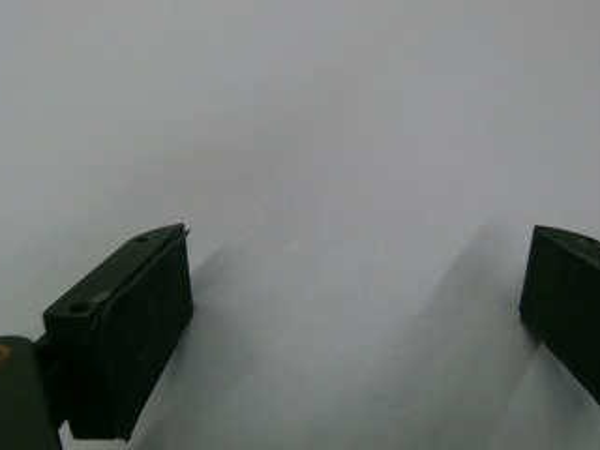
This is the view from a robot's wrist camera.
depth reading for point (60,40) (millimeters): 152
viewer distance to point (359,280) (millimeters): 105
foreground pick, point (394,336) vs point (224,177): point (394,336)
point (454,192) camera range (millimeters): 117
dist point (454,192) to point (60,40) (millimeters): 149
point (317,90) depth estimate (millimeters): 137
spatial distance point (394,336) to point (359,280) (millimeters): 17
